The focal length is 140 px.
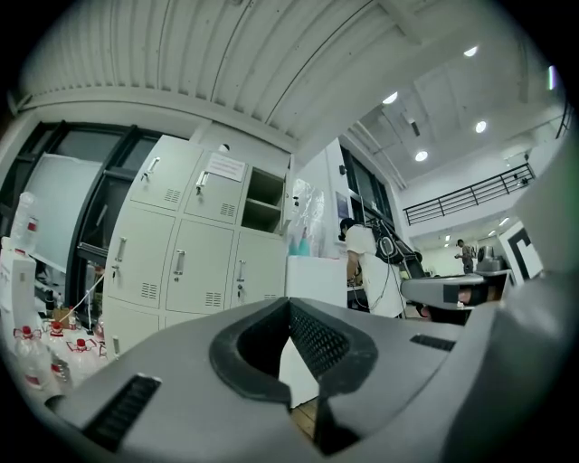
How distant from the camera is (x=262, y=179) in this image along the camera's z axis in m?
0.932

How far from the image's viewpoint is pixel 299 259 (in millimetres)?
802

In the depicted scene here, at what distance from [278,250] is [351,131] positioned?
4.661 metres

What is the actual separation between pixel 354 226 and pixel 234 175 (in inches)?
43.67

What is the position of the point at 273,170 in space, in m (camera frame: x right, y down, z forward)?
(-0.181, -0.727, 1.541)

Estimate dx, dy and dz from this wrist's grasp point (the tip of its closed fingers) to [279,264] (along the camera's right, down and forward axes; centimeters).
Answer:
(-6.4, 13.6, 65.9)

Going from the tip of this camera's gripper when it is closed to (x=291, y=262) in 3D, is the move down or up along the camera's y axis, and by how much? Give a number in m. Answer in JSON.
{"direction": "down", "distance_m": 0.131}

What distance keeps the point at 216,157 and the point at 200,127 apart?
93.7 centimetres

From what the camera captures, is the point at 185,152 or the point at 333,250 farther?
the point at 333,250

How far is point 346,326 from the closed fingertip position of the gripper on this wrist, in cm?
5.3

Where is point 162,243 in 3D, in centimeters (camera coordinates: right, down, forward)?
(-55.8, 5.4, 47.7)

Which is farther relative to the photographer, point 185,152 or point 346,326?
point 185,152

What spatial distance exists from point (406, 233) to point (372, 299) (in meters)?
5.952

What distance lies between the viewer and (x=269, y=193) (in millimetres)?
1077

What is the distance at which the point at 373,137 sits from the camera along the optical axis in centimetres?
363.2

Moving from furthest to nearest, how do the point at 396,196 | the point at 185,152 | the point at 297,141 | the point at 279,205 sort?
1. the point at 396,196
2. the point at 297,141
3. the point at 279,205
4. the point at 185,152

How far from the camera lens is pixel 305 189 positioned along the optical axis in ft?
3.834

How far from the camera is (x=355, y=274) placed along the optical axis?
1.186 meters

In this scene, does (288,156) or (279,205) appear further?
(288,156)

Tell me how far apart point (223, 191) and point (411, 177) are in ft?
26.315

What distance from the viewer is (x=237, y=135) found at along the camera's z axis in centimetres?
137.5

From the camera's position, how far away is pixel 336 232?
1.869 metres

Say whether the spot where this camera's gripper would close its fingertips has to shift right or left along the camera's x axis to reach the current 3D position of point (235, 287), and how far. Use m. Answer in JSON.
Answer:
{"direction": "left", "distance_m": 0.266}

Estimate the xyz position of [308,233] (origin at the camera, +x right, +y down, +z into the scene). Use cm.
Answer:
(15.6, 1.8, 105.5)

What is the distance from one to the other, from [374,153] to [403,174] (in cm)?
238.0

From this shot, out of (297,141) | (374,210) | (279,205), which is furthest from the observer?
(374,210)

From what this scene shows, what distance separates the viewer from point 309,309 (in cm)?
8.6
